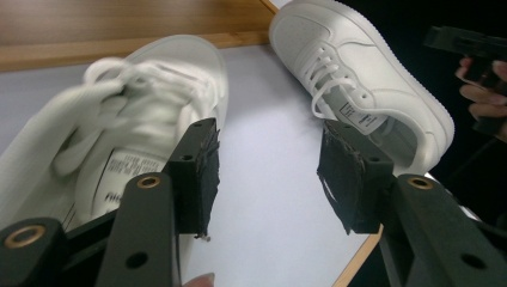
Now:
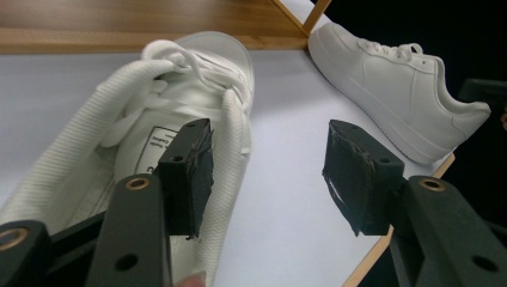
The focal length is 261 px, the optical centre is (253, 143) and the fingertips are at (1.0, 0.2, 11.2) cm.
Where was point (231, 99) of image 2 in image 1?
[186, 116]
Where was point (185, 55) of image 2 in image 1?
[136, 72]
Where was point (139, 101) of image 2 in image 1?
[89, 125]
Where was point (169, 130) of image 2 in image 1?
[130, 151]
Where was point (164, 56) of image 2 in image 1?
[111, 76]
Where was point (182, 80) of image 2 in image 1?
[142, 95]
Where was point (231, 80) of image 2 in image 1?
[191, 93]
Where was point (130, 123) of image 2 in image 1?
[89, 146]
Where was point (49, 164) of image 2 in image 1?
out of view
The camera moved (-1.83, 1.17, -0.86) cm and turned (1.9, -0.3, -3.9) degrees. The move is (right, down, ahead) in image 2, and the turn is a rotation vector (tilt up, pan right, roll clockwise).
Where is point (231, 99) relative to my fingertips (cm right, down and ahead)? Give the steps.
Same point in image 1: (186, 116)
Lens distortion: small
Without the rotation = (186, 116) rotated by (-1.9, 0.3, 3.9) degrees = (189, 120)
Disparity in x = 189 - 231 = -42 px
Pixels from centre = 189 - 253 = -64 px
Depth = (focal length * move right - pixels from centre * move ahead) / disparity = (261 * (-1.83) - (-64) * (-0.86)) / (-42) = (-477.63 - 55.04) / (-42) = -532.67 / (-42) = 12.7 cm
Right of the camera = (x - centre x) * depth / focal length = (231 - 253) * 12.7 / 261 = -1.1 cm
Down from the camera = (y - centre y) * depth / focal length = (99 - 143) * 12.7 / 261 = -2.1 cm
Offset = (right, down, depth) - fingertips = (-1.1, -2.1, 12.7) - (1.0, 0.2, 11.2) = (-2.1, -2.3, 1.5) cm
Between the fingers? no
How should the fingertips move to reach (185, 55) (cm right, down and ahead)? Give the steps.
Same point in image 1: (136, 72)
Lens distortion: small
Without the rotation = (136, 72) rotated by (-1.9, 0.3, 3.9) degrees = (143, 74)
Disparity in x = 143 - 185 = -42 px
Pixels from centre = 143 - 253 = -110 px
Depth = (focal length * move right - pixels from centre * move ahead) / disparity = (261 * (-1.83) - (-110) * (-0.86)) / (-42) = (-477.63 - 94.6) / (-42) = -572.23 / (-42) = 13.6 cm
Right of the camera = (x - centre x) * depth / focal length = (185 - 253) * 13.6 / 261 = -3.5 cm
Down from the camera = (y - centre y) * depth / focal length = (55 - 143) * 13.6 / 261 = -4.6 cm
Offset = (right, down, depth) - fingertips = (-3.5, -4.6, 13.6) - (1.0, 0.2, 11.2) = (-4.5, -4.8, 2.4) cm
Between the fingers? no
